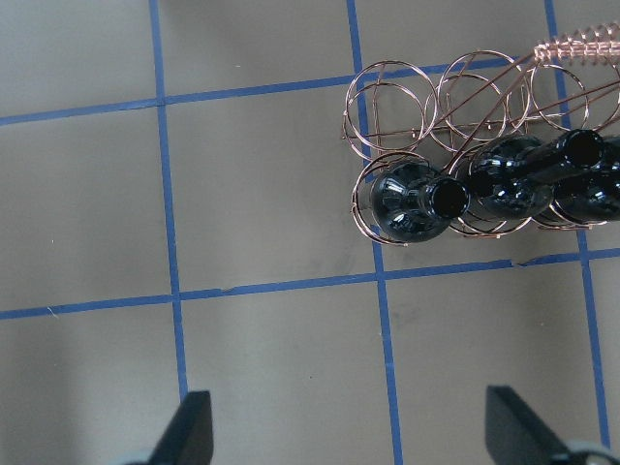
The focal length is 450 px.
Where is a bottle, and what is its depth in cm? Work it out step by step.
Location: (511, 176)
Opposite edges: (528, 135), (534, 215)
Size in the image = sqrt((534 - 528)^2 + (215 - 135)^2) = 80 px
Real size ≈ 6.5 cm
Depth = focal length * real size / size in the image = 450 * 6.5 / 80 = 36.6 cm
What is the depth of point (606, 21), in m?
0.530
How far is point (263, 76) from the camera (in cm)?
54.2
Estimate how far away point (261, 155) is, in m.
0.538
